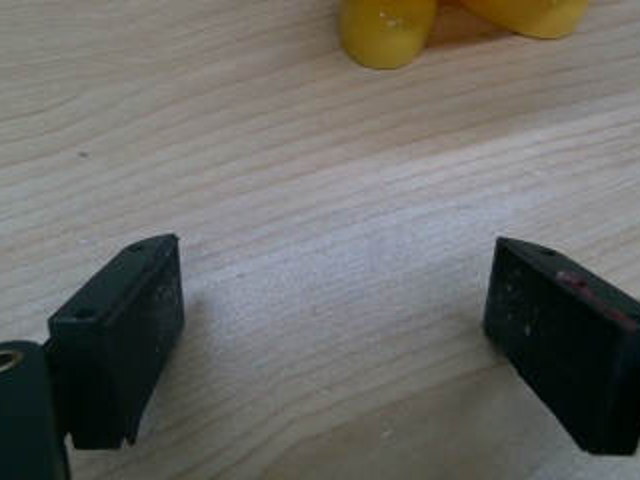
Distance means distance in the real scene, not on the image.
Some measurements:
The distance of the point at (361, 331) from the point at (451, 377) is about 2.2 cm.
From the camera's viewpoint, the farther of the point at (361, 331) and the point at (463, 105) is the point at (463, 105).
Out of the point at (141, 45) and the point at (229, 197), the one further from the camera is the point at (141, 45).
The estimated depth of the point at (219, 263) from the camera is 11.0 cm.
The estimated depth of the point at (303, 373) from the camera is 9.8 cm.
